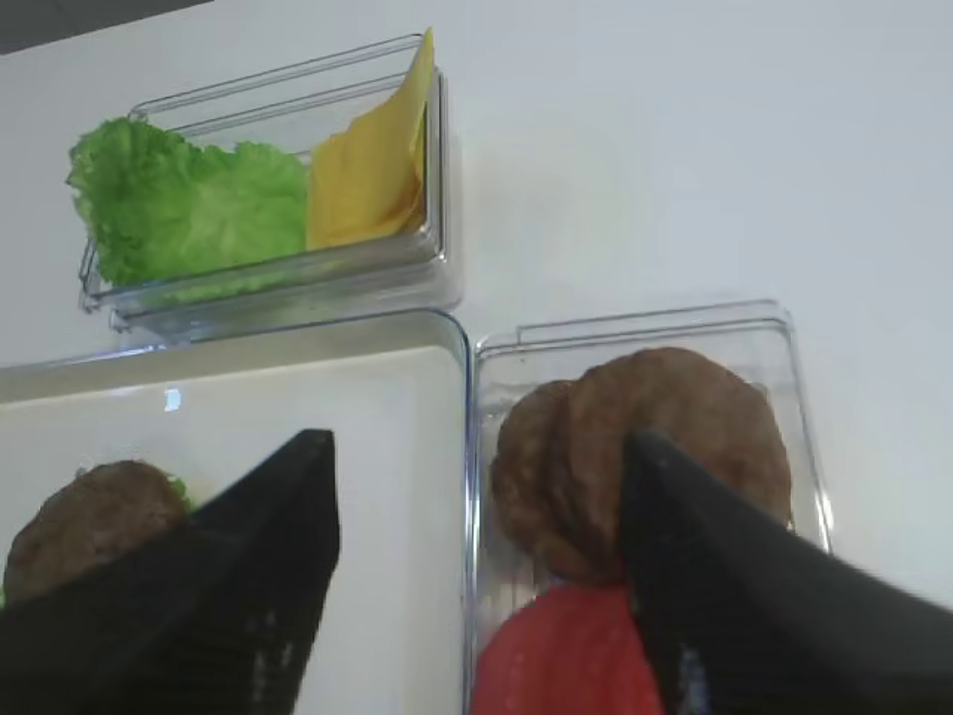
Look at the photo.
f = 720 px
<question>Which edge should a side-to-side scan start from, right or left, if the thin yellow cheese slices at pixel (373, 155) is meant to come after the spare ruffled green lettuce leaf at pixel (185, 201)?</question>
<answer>left</answer>
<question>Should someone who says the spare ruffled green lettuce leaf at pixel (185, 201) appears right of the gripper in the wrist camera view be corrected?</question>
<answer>yes</answer>
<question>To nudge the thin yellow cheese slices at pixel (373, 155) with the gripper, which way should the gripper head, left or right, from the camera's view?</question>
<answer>left</answer>
